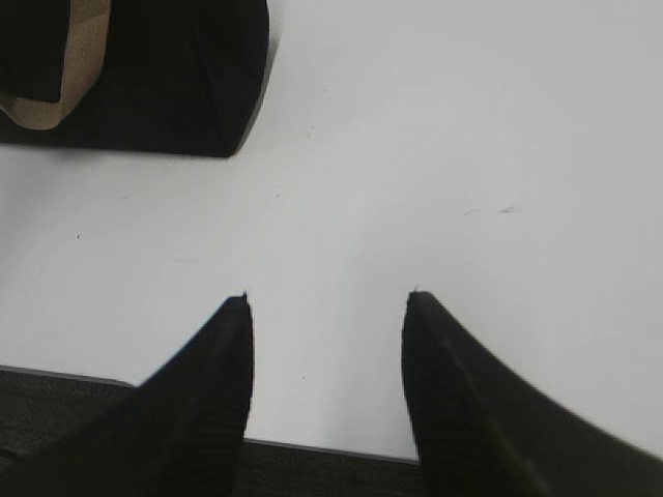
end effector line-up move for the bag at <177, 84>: Left: 10cm, up: 2cm.
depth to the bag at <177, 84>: 35cm.
